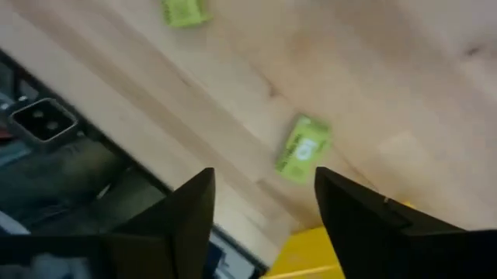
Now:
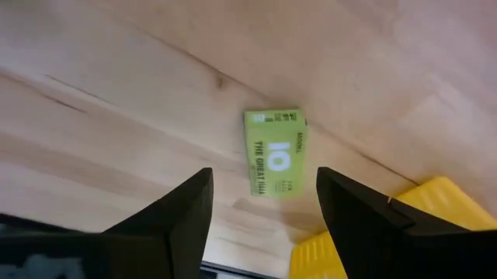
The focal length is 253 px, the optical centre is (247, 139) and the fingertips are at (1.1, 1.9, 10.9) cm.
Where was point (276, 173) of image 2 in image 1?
[297, 160]
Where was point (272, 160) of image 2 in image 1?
[300, 150]
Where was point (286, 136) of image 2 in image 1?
[316, 139]
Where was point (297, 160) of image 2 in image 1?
[314, 157]
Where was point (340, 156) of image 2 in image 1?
[338, 164]
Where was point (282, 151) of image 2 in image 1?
[309, 146]
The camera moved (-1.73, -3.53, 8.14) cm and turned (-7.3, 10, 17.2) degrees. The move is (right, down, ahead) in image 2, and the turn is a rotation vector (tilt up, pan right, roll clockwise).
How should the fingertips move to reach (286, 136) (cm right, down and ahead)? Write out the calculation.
Match in image 1: (316, 139)
Lens distortion: small
Corrected for the turn = (316, 139) rotated by (7.3, -10, -17.2) degrees = (264, 94)
Shift in y = 94 − 136 = -42 px
Pixels from centre = 94 − 139 = -45 px
Depth = (focal length × move down − pixels from centre × move ahead) ÷ shift = (253 × (-3.53) − (-45) × 8.14) ÷ (-42) = (-893.09 − (-366.3)) ÷ (-42) = -526.79 ÷ (-42) = 12.5 cm
Right of the camera = (x − centre x) × depth ÷ focal length = (286 − 247) × 12.5 ÷ 253 = 1.9 cm
Down from the camera = (y − centre y) × depth ÷ focal length = (136 − 139) × 12.5 ÷ 253 = -0.1 cm
From the fingertips = (right, down, depth) − fingertips = (1.9, -0.1, 12.5) − (1.1, 1.9, 10.9) = (0.8, -2.0, 1.6) cm
Is that point where the fingertips would close? no
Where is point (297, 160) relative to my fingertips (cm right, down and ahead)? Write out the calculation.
Match in image 1: (314, 157)
Lens distortion: small
Corrected for the turn = (314, 157) rotated by (7.3, -10, -17.2) degrees = (267, 111)
Shift in y = 111 − 160 = -49 px
Pixels from centre = 111 − 139 = -28 px
Depth = (focal length × move down − pixels from centre × move ahead) ÷ shift = (253 × (-3.53) − (-28) × 8.14) ÷ (-49) = (-893.09 − (-227.92)) ÷ (-49) = -665.17 ÷ (-49) = 13.6 cm
Right of the camera = (x − centre x) × depth ÷ focal length = (297 − 247) × 13.6 ÷ 253 = 2.7 cm
Down from the camera = (y − centre y) × depth ÷ focal length = (160 − 139) × 13.6 ÷ 253 = 1.1 cm
From the fingertips = (right, down, depth) − fingertips = (2.7, 1.1, 13.6) − (1.1, 1.9, 10.9) = (1.6, -0.8, 2.7) cm
Is that point where the fingertips would close? no
